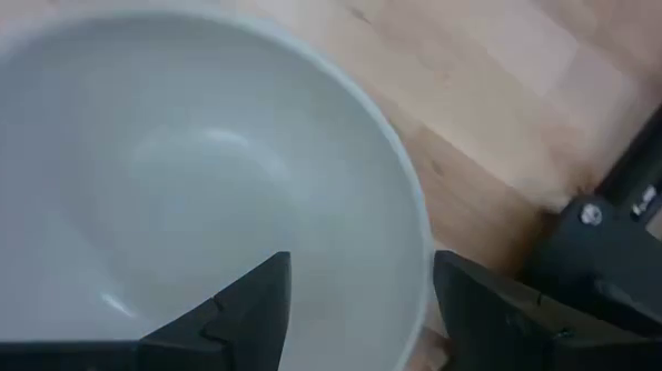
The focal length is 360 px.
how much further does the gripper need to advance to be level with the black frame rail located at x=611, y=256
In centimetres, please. 5.6 centimetres
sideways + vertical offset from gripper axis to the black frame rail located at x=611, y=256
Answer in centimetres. Right: 12.6 centimetres, then down: 2.9 centimetres
